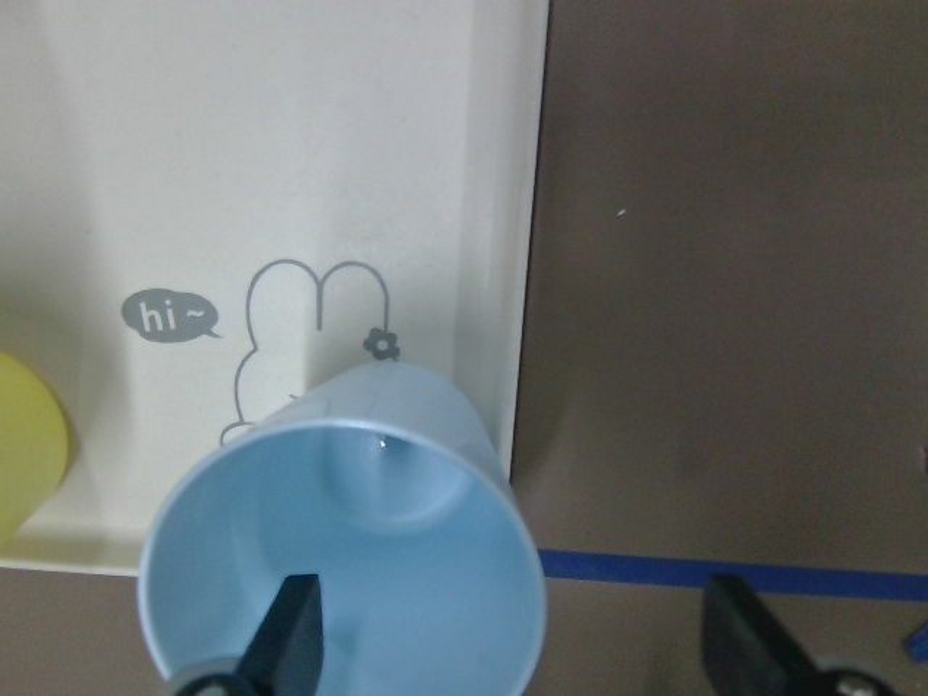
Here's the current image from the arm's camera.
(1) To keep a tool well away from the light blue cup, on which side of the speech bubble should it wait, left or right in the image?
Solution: Left.
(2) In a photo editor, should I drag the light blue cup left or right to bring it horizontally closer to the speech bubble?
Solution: Left.
